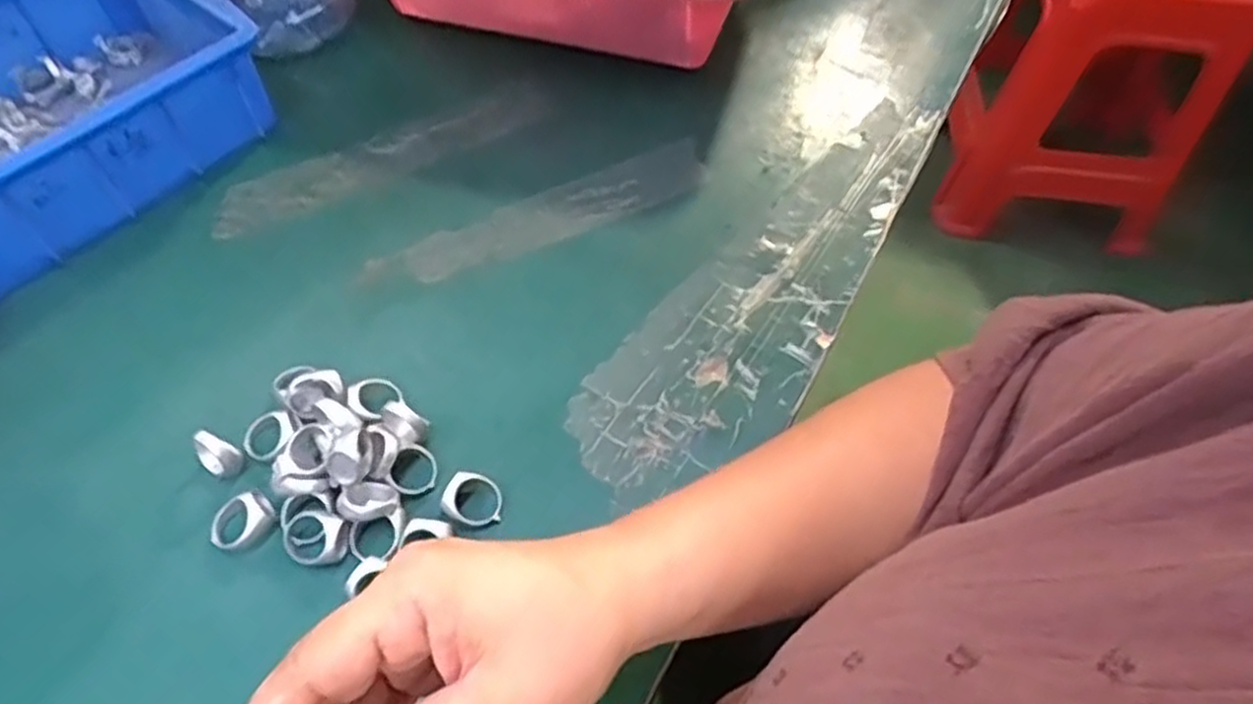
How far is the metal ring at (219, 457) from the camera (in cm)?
37.4
